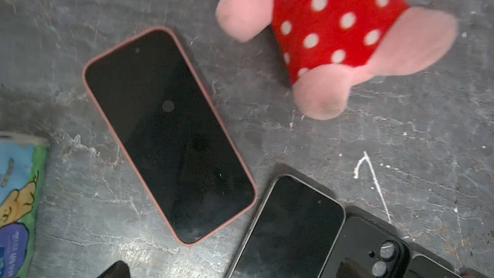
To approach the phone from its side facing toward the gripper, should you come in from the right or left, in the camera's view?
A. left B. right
B.
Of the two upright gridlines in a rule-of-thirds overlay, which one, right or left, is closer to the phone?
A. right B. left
B.
